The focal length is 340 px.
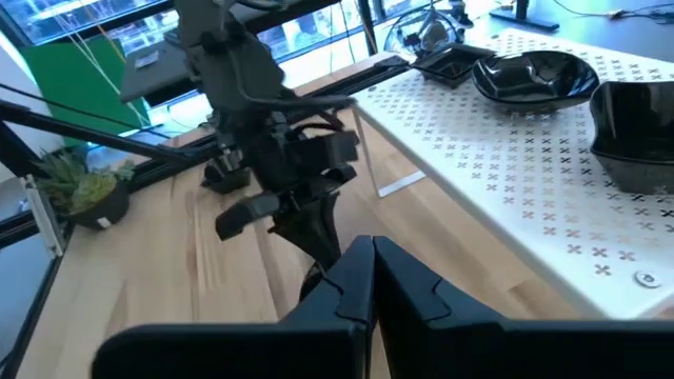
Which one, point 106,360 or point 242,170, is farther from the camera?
point 242,170

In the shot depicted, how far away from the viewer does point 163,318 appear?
419mm

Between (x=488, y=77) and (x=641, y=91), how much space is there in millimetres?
117

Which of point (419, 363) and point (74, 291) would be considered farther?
point (74, 291)

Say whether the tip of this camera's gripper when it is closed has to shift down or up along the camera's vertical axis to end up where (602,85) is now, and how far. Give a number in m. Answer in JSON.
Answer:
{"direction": "up", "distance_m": 0.087}

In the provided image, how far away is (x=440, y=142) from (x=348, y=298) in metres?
0.249

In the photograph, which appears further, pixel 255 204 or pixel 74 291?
pixel 74 291

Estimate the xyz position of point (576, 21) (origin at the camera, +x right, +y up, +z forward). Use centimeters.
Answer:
(192.3, 139.7, 277.2)

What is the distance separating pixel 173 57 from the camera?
1.137m

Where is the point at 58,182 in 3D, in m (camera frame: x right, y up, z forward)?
(-0.483, 0.014, 0.568)

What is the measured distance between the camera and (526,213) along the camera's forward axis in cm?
21.6

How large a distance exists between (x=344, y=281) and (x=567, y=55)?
32.7 cm

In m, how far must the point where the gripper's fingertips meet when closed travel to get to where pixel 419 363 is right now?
0.050

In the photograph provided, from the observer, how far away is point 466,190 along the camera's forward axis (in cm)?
24.3

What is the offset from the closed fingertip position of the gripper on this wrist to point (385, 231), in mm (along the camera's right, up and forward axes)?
(44, -33, 328)

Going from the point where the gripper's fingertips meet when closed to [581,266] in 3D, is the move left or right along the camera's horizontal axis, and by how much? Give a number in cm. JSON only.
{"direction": "right", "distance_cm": 11.8}

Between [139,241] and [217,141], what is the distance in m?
0.249

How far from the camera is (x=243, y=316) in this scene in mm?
393

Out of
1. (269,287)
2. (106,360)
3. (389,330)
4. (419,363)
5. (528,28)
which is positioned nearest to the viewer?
(106,360)

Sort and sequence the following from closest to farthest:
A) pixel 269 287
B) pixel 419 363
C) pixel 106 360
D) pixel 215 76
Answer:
pixel 106 360 → pixel 419 363 → pixel 215 76 → pixel 269 287

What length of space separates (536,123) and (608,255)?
0.132m

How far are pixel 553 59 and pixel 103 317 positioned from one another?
0.595 meters

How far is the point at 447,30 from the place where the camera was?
2.153 metres

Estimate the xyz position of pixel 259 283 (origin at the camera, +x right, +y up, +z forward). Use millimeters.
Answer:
(-104, -116, 423)

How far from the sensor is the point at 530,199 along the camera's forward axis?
0.223 meters

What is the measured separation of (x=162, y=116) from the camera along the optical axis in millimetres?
2865

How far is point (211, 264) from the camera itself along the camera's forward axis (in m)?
0.468
